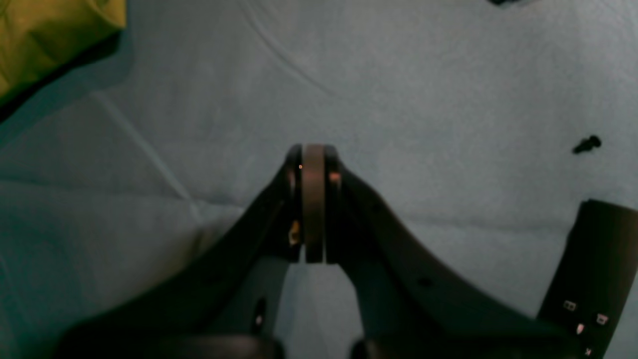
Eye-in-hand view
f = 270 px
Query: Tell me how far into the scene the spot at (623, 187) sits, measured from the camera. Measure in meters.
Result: 0.177
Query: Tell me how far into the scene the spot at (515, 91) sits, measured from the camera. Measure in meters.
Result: 0.193
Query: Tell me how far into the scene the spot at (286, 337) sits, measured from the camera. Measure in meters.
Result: 0.174
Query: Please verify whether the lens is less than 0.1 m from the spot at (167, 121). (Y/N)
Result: N
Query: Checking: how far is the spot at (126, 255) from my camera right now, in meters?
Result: 0.186
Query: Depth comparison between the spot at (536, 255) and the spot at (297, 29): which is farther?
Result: spot at (297, 29)
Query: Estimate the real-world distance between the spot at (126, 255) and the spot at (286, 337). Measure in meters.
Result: 0.122
